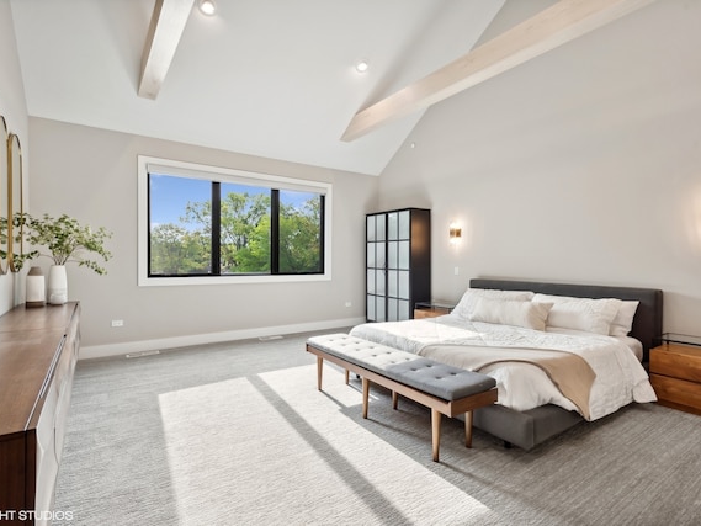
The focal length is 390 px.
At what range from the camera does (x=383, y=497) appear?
2.02 meters

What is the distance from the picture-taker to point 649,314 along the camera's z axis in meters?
3.49

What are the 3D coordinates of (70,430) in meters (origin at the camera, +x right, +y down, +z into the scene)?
(-1.98, 1.19, 2.84)

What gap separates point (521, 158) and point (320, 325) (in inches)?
154

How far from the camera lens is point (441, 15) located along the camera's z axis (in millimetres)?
4894

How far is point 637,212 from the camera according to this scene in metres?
3.71

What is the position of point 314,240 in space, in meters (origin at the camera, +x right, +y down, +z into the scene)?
(-0.60, -0.38, 6.62)

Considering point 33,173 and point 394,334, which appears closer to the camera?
point 394,334

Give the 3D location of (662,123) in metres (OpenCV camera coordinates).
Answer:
(2.93, -1.31, 3.53)

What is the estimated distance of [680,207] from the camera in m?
3.42

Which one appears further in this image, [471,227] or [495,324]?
[471,227]

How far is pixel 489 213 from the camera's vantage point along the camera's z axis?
5208 millimetres

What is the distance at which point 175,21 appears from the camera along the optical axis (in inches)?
129

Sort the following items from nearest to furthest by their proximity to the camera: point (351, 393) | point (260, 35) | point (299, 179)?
point (351, 393) < point (260, 35) < point (299, 179)

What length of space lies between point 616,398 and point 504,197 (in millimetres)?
2808

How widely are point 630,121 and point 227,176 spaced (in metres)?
4.91

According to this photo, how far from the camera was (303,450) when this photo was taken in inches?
99.2

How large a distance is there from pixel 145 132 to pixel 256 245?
6.82 feet

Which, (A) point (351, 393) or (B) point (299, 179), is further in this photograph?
(B) point (299, 179)

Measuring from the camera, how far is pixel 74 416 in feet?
10.1

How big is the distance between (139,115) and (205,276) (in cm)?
216

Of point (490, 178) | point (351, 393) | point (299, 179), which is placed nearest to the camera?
point (351, 393)

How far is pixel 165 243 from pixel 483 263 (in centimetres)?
433
